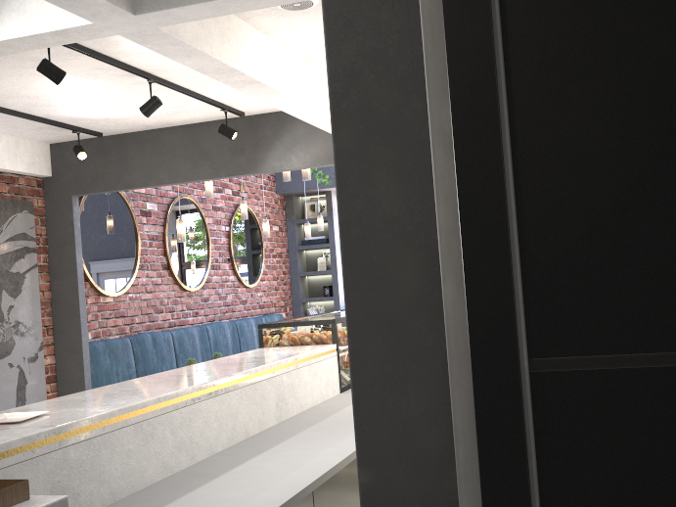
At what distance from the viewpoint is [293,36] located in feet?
17.0

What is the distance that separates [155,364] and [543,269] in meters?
8.65

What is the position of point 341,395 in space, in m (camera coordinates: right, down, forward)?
(0.02, 0.84, 5.13)

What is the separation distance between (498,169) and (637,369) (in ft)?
0.88

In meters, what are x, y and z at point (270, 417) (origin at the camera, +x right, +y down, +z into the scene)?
(-0.33, 0.79, 4.18)

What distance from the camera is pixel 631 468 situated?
0.95 meters

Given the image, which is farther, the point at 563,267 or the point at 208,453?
the point at 208,453

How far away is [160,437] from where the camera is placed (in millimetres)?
3170

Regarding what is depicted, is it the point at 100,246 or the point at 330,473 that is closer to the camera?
the point at 330,473

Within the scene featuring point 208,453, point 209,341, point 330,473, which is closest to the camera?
point 330,473

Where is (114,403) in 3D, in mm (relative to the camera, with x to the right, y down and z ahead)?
(-788, 531, 3057)

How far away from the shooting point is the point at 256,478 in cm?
305

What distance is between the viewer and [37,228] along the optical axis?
7881mm

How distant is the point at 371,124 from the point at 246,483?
7.15 ft

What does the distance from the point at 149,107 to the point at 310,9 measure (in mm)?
1560

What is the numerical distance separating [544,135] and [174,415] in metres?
2.56

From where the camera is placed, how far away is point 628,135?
955 millimetres

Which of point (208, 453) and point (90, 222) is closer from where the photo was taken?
point (208, 453)

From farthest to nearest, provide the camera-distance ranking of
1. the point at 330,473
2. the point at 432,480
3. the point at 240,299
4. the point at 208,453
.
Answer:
the point at 240,299
the point at 208,453
the point at 330,473
the point at 432,480

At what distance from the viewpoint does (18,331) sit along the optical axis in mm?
7422

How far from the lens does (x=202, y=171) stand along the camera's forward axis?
7.52 m

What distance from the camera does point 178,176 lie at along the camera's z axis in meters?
7.59

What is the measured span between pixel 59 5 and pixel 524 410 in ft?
9.99
